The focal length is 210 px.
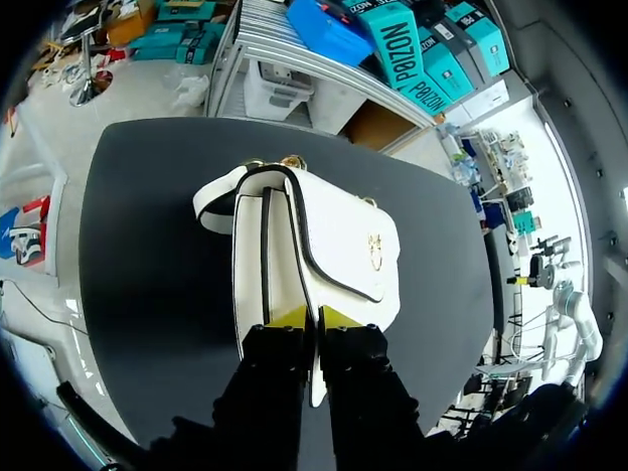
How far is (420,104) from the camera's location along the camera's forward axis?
2.498ft

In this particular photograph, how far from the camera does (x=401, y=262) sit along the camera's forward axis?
34.3 cm

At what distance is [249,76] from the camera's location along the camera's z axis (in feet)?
2.792

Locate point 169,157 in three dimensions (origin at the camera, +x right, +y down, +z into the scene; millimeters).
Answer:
(-161, -86, 185)

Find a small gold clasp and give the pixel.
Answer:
[375,245]

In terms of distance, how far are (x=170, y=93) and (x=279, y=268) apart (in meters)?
1.441

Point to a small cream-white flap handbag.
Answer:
[325, 234]

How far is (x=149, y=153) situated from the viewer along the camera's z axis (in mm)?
172

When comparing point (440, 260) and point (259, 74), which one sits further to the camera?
point (259, 74)

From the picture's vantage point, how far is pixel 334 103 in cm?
105.0

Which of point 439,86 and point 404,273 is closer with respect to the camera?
point 404,273

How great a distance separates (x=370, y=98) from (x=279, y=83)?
0.446 metres

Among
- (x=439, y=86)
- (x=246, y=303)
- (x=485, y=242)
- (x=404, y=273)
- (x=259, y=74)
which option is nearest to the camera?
(x=246, y=303)

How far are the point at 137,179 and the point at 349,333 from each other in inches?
9.33

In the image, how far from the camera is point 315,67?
18.95 inches

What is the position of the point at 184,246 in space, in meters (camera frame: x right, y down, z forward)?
(-0.124, 0.011, 0.178)

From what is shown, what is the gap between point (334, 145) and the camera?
33.0 cm

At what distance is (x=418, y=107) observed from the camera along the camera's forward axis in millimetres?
768

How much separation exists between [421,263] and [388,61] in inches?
24.44
